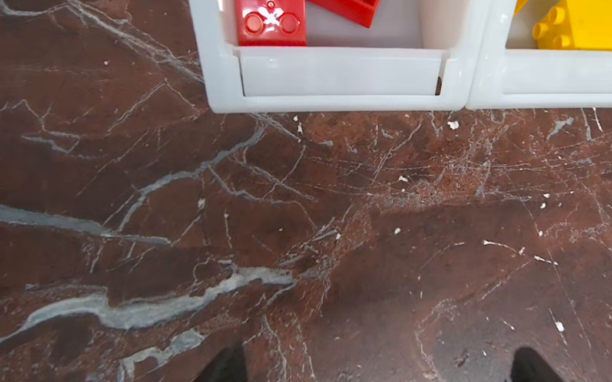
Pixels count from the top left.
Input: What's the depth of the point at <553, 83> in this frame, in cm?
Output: Looks like 17.5 cm.
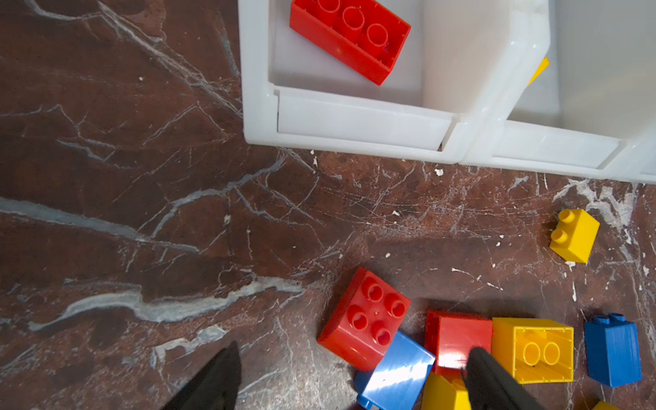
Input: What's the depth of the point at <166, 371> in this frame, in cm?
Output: Looks like 16.2 cm.
